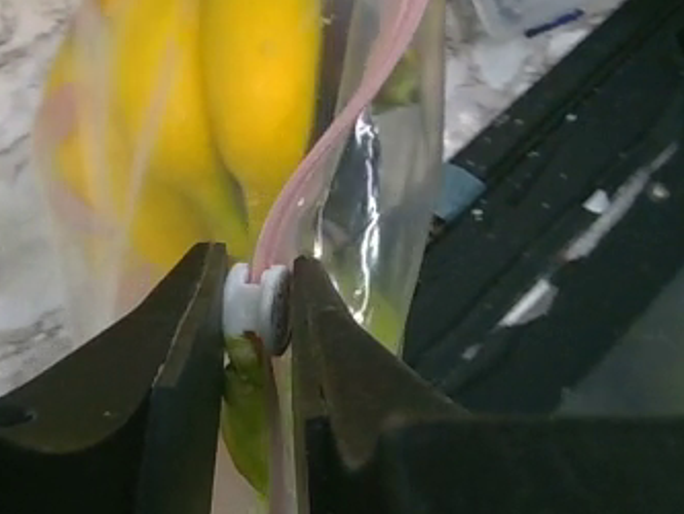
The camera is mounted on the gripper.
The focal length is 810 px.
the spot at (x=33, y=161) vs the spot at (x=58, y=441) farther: the spot at (x=33, y=161)
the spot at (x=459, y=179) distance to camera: 47.9 centimetres
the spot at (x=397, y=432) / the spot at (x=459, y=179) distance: 45.2 centimetres
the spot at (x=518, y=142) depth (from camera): 49.0 centimetres
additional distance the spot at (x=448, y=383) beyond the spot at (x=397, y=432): 43.6 centimetres
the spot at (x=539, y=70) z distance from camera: 49.1 centimetres
